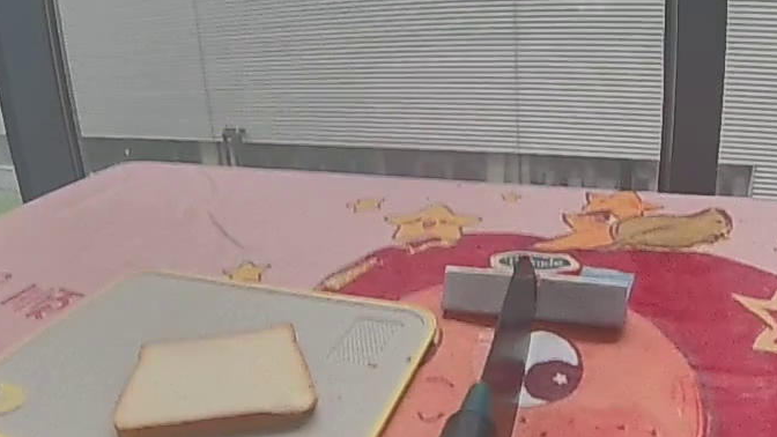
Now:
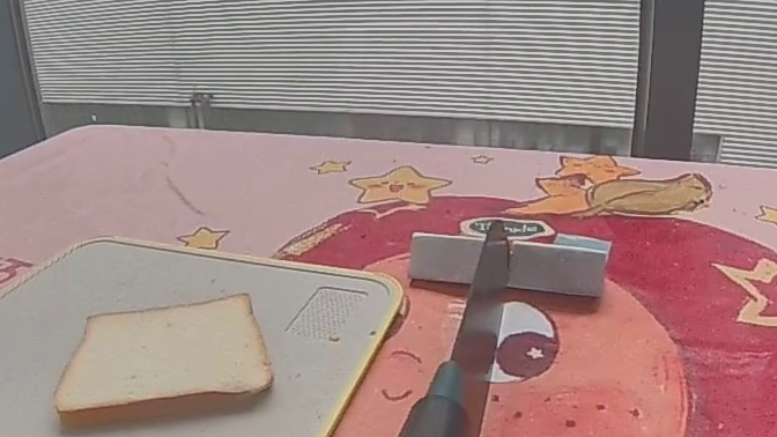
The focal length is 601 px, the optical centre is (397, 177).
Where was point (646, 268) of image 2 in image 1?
[667, 299]
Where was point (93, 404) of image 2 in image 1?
[149, 422]
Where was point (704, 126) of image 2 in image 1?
[731, 158]
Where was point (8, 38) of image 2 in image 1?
[48, 72]
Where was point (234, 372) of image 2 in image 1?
[280, 395]
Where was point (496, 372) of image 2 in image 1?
[523, 396]
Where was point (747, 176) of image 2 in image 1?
[766, 209]
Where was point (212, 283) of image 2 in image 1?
[256, 312]
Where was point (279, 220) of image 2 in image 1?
[318, 255]
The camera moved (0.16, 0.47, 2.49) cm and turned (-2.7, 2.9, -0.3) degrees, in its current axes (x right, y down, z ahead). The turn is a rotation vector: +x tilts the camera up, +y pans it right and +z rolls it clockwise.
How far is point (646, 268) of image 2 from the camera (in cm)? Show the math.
Same point in image 1: (667, 299)
Lens distortion: too large to triangulate
Depth by eye ≈ 35.9 cm
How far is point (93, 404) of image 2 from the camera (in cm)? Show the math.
Same point in image 1: (149, 422)
Lens distortion: too large to triangulate
Depth by eye ≈ 24.3 cm
